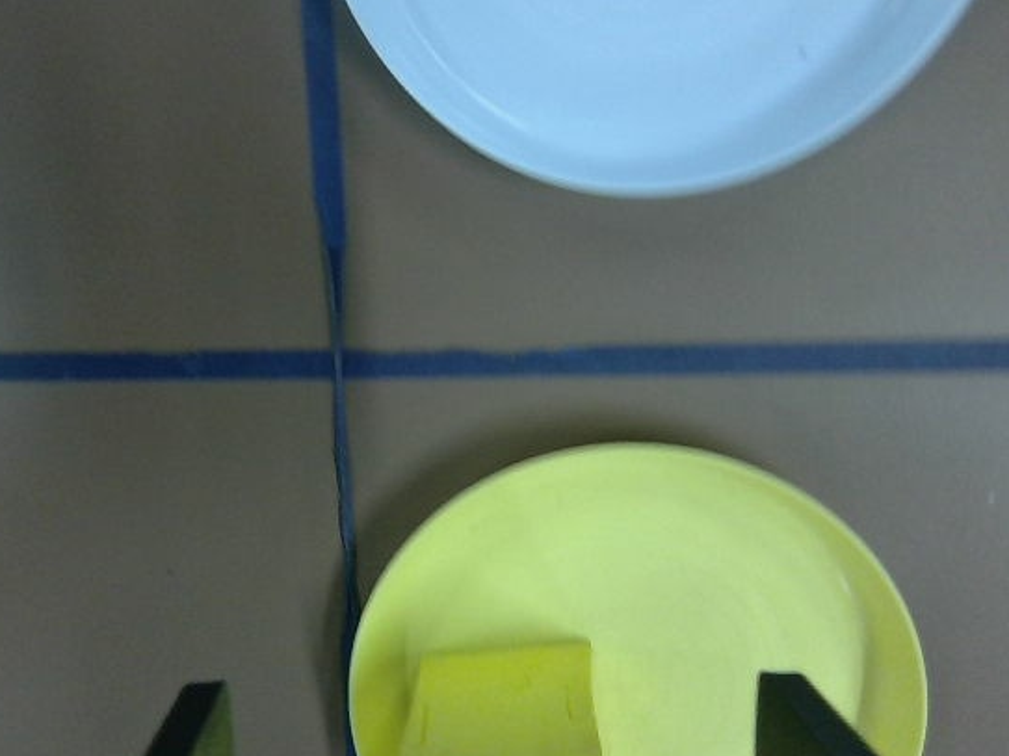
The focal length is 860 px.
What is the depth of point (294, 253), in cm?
28.9
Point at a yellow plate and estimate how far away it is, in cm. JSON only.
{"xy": [716, 552], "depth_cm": 29.5}
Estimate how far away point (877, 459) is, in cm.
28.6
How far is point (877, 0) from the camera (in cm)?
24.8
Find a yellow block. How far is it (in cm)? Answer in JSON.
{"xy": [506, 727], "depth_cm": 27.7}
